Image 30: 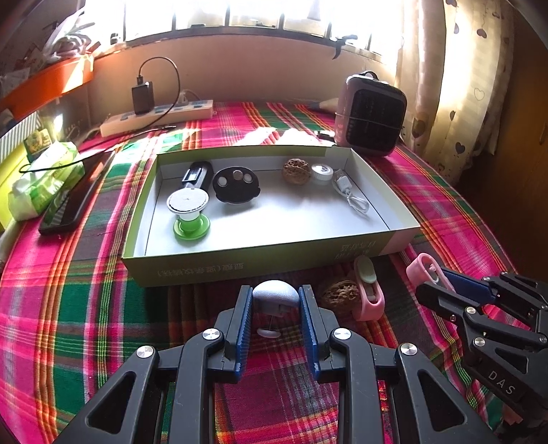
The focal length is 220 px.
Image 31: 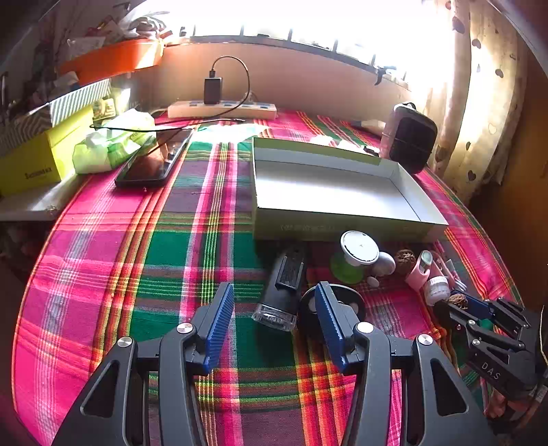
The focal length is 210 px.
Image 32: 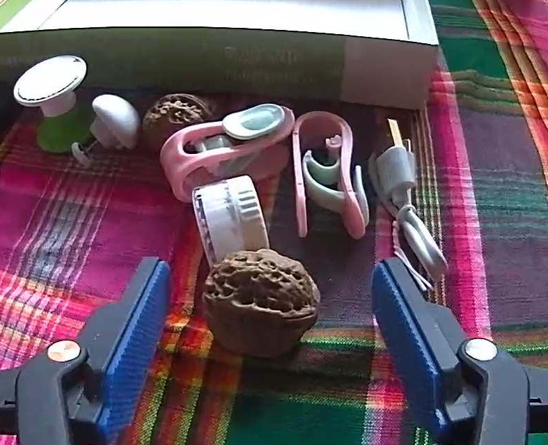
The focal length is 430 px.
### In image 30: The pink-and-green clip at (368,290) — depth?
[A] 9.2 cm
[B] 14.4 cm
B

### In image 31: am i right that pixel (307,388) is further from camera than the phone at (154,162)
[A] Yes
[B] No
B

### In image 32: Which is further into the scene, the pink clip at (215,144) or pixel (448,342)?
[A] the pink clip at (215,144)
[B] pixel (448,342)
A

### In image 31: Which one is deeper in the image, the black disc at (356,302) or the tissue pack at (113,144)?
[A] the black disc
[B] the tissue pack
B

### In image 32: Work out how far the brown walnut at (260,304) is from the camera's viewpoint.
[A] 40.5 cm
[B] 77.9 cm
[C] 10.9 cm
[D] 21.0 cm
C

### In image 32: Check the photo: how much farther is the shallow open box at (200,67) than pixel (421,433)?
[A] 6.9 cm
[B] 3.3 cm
A

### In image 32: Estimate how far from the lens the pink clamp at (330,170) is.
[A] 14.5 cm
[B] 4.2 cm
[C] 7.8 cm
A

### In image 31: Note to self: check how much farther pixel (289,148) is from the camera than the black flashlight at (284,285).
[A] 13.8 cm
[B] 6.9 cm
A

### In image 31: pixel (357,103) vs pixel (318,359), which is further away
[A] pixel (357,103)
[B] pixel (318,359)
A

